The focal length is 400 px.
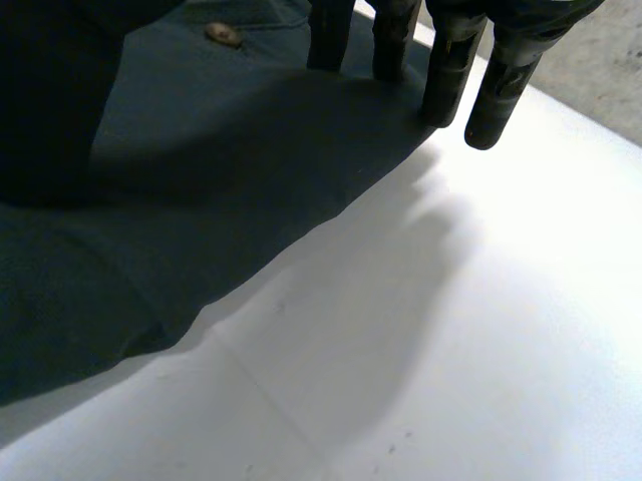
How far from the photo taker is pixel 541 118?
1.284ft

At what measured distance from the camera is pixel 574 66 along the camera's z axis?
0.474 metres

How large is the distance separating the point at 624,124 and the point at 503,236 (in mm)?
394

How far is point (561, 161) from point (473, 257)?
18.6 cm

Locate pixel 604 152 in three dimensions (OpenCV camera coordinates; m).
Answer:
(0.278, -0.082, 0.380)

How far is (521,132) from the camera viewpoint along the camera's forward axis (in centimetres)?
33.3

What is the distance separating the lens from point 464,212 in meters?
0.206

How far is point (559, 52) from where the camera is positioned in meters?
0.479

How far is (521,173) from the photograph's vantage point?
0.856ft

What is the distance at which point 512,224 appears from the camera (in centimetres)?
21.2

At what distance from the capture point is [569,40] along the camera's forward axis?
468mm

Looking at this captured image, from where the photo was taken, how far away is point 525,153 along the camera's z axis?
29.3 cm

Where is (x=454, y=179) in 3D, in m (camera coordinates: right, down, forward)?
(0.079, -0.033, 0.226)

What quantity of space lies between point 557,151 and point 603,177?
0.137ft

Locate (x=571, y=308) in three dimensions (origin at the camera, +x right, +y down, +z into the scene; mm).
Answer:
(116, 33, 180)
